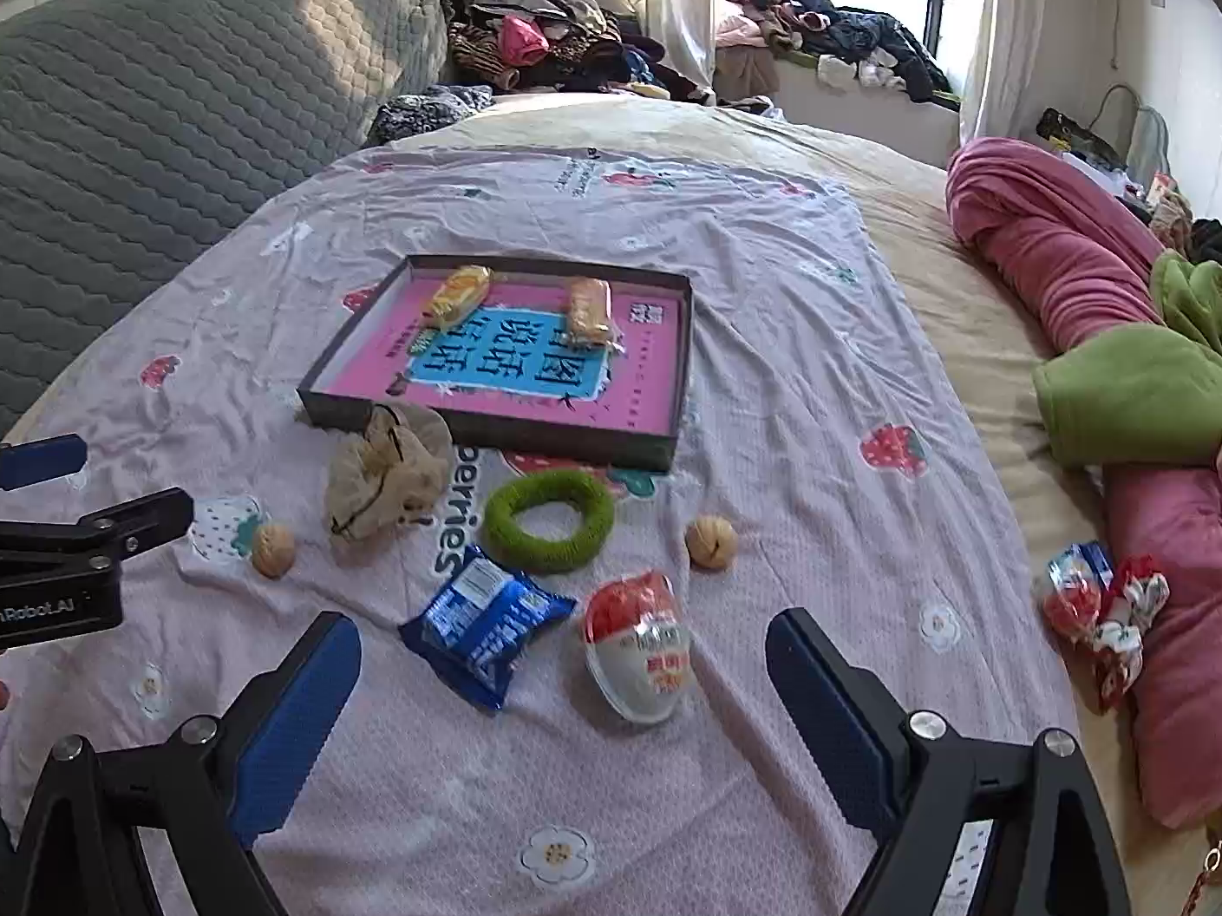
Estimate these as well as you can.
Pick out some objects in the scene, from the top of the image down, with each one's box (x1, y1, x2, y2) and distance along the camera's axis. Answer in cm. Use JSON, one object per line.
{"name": "yellow wrapped snack", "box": [421, 265, 493, 330], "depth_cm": 48.7}
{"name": "yellow wrapped snack", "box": [565, 278, 617, 348], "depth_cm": 44.6}
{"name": "green fuzzy ring", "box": [481, 468, 615, 574], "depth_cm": 30.2}
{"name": "blue snack packet", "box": [399, 546, 576, 710], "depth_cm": 25.9}

